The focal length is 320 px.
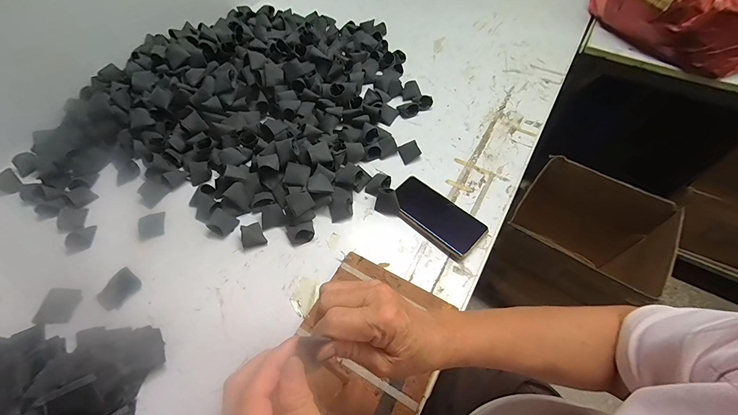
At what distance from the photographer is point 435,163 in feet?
1.985

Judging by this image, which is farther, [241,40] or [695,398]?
[241,40]

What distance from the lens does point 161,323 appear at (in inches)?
17.93

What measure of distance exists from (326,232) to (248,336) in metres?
0.187

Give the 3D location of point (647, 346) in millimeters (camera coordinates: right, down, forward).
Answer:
(215, 107, 251)

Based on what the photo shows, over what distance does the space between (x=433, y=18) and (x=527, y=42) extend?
0.848 feet

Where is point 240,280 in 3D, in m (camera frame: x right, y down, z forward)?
(-0.194, 0.110, 0.490)

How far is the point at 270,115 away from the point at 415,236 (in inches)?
15.82

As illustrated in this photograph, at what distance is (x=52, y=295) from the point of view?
48.2 cm

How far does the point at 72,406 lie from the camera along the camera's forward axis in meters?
0.357

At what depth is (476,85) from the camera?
723mm

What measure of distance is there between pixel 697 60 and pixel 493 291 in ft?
2.649

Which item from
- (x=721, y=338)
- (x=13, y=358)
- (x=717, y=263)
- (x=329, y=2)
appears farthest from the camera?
(x=717, y=263)

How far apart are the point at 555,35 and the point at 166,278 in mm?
976

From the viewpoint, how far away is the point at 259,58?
2.171 ft

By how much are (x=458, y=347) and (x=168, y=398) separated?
37.6 centimetres

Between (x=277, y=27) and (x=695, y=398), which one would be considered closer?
(x=695, y=398)

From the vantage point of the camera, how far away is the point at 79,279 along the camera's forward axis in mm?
493

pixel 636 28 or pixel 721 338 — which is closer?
pixel 721 338

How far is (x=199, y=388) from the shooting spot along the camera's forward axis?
16.22 inches

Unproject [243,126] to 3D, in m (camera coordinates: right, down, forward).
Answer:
(-0.240, -0.155, 0.619)

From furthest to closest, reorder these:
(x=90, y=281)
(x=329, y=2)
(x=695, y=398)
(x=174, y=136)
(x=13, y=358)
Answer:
(x=329, y=2), (x=174, y=136), (x=90, y=281), (x=13, y=358), (x=695, y=398)

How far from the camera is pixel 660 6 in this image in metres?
0.643
